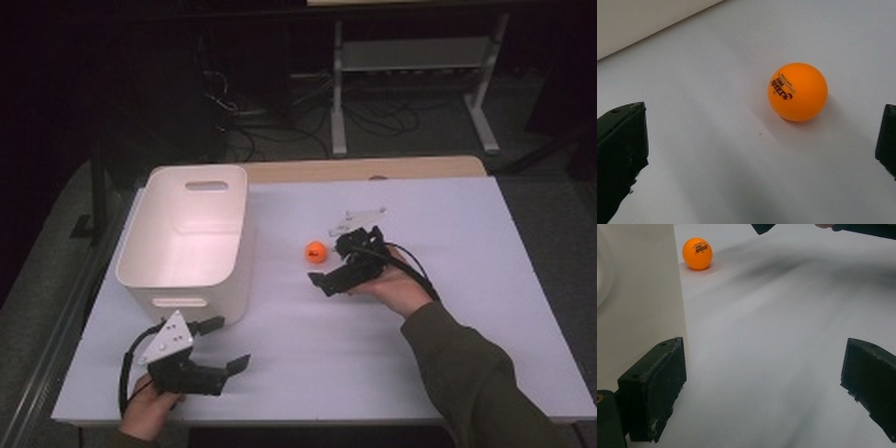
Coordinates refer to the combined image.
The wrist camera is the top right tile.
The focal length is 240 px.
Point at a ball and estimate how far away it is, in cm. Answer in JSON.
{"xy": [797, 91], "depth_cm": 14.8}
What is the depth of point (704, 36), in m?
0.22
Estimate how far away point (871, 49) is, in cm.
21.3
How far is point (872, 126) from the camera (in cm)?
17.2
